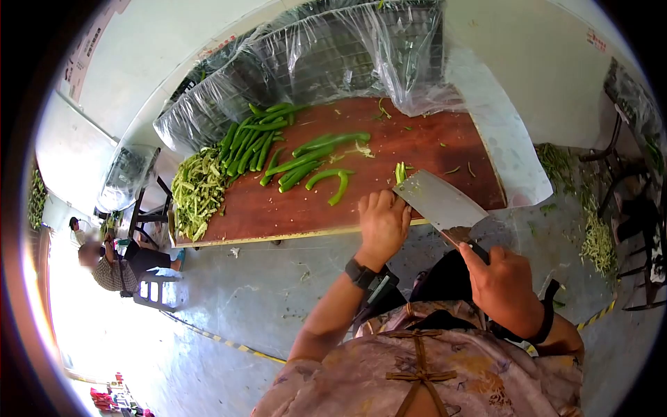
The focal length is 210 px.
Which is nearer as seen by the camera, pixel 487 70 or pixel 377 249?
pixel 377 249

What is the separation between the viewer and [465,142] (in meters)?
0.42

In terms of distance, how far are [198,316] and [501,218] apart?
224.9 centimetres

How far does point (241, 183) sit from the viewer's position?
0.56 metres

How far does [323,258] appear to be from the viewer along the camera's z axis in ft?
3.96

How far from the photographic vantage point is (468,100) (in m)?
0.45

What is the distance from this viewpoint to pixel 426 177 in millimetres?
404

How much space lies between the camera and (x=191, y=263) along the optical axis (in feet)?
4.65

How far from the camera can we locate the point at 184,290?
136.2cm

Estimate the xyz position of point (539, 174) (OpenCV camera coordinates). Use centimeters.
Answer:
(44.3, -11.0, 35.3)

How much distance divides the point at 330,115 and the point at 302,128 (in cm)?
8.6

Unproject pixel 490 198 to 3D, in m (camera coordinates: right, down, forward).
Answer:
(0.278, -0.044, 0.366)

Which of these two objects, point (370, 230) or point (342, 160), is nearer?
point (370, 230)

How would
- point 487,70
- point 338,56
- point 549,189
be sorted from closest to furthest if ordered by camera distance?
point 549,189, point 338,56, point 487,70

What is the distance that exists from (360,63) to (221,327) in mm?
1673

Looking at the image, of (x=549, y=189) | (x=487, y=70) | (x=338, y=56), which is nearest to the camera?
(x=549, y=189)

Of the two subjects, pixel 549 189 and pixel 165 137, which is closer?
pixel 549 189

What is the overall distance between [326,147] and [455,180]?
0.30m

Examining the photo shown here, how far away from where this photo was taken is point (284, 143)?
1.801 ft

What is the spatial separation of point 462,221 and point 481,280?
0.429 feet

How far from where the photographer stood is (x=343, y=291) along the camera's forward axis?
0.35m

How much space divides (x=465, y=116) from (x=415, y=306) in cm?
47.6

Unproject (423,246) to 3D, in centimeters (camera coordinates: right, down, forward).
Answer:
(38.0, 13.8, 110.1)
